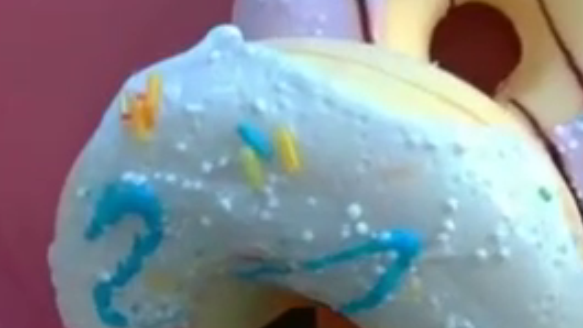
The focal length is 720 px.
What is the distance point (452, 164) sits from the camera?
7.7cm

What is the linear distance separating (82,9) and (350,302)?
80mm

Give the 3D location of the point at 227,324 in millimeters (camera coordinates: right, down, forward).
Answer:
(-8, 22, 97)

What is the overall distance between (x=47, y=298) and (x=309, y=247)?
70mm

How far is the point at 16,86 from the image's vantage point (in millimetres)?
135

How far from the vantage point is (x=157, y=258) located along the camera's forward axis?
9.0 cm

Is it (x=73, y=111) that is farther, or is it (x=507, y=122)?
(x=73, y=111)

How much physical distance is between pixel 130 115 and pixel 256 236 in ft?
0.066

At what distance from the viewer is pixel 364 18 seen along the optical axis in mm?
99

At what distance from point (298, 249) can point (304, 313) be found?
21 millimetres

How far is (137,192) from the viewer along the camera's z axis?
0.286 feet

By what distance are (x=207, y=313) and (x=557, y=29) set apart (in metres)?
0.062

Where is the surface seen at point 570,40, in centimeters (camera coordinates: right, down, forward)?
(3.9, -1.7, 9.7)

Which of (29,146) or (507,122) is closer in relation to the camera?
(507,122)

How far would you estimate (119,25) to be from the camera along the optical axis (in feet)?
0.447

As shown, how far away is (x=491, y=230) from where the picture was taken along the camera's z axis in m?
0.078

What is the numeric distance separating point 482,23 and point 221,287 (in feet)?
0.185

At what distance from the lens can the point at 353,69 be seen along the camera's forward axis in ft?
0.270

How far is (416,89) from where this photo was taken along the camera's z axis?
8.2 cm

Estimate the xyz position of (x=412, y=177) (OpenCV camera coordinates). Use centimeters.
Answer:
(1.3, 0.1, 7.7)
